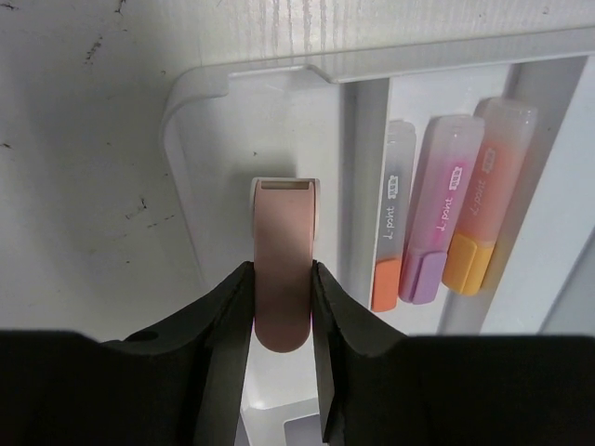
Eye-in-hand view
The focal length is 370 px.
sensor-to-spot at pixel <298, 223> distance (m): 0.14
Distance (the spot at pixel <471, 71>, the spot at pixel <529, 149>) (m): 0.05
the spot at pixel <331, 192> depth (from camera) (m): 0.18
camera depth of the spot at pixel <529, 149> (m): 0.17
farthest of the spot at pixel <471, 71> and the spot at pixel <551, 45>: spot at pixel <471, 71>
